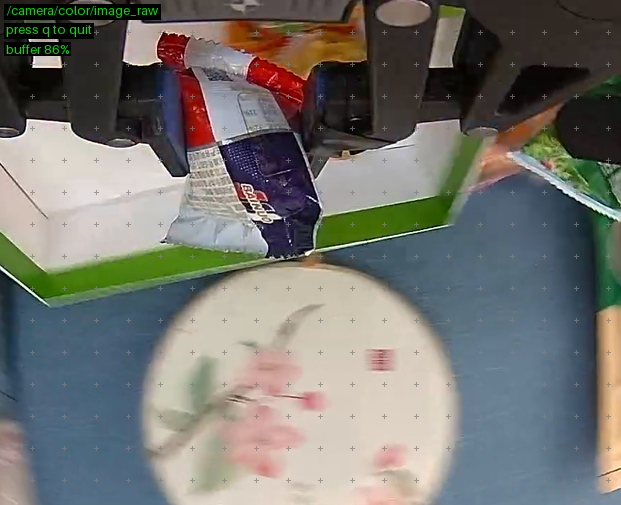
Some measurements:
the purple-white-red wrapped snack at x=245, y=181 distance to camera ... 11.9cm
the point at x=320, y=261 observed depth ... 36.2cm
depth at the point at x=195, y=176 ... 12.6cm
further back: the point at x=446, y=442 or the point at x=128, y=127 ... The point at x=446, y=442
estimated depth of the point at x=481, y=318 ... 38.3cm
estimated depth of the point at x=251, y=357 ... 33.0cm
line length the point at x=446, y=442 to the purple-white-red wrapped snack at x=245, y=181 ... 28.0cm
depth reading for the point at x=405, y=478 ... 32.2cm
